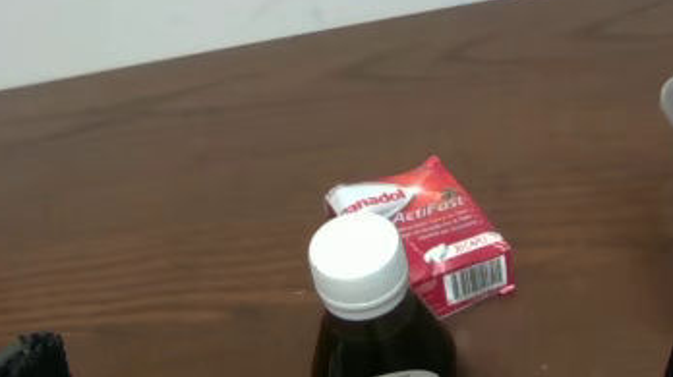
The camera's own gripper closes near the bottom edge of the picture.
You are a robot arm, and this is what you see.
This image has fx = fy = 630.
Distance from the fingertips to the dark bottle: 118 mm.
